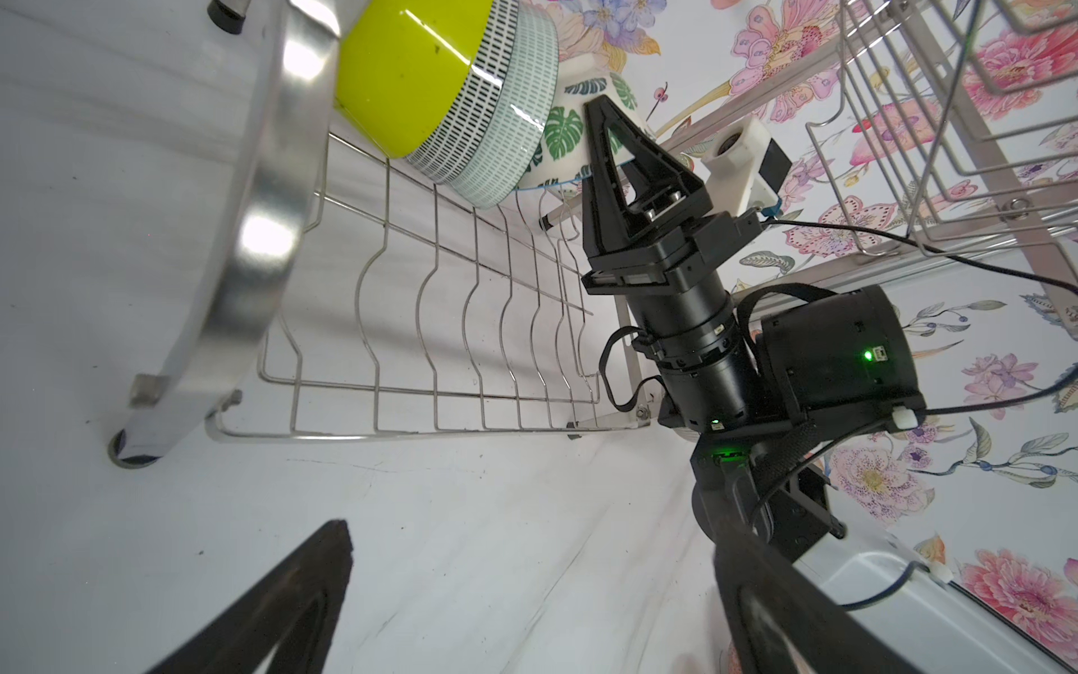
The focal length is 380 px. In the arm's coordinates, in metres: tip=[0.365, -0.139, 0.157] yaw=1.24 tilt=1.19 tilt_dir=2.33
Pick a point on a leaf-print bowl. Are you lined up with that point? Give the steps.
Leaf-print bowl: at (559, 164)
Going straight down, the gripper lands at: (289, 551)
Error right in the image ≈ 0.045 m
Error up in the image ≈ 0.184 m
Image right, in the arm's axes = (cos(yaw), sin(yaw)) = (cos(1.24), sin(1.24)) = (0.325, 0.946)
Image up, in the arm's axes = (-sin(yaw), cos(yaw)) = (-0.946, 0.325)
Move = error right * image right + error up * image up = 0.045 * (0.325, 0.946) + 0.184 * (-0.946, 0.325) = (-0.159, 0.102) m
New position = tip + move = (0.365, -0.139) + (-0.159, 0.102) = (0.206, -0.037) m
Length of the move = sqrt((-0.159)^2 + 0.102^2) = 0.189 m
Lined up (within 0.02 m)? 0.189 >= 0.02, so no
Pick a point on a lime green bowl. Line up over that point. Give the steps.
Lime green bowl: at (410, 50)
Going straight down, the gripper lands at: (289, 551)
Error right in the image ≈ -0.047 m (measured in the arm's xy plane; from this camera angle, the point appears right of the landing spot)
Error up in the image ≈ 0.169 m
Image right, in the arm's axes = (cos(yaw), sin(yaw)) = (cos(1.24), sin(1.24)) = (0.325, 0.946)
Image up, in the arm's axes = (-sin(yaw), cos(yaw)) = (-0.946, 0.325)
Move = error right * image right + error up * image up = -0.047 * (0.325, 0.946) + 0.169 * (-0.946, 0.325) = (-0.175, 0.010) m
New position = tip + move = (0.365, -0.139) + (-0.175, 0.010) = (0.190, -0.129) m
Length of the move = sqrt((-0.175)^2 + 0.010^2) = 0.175 m
Already lined up (within 0.02 m)? 0.175 >= 0.02, so no
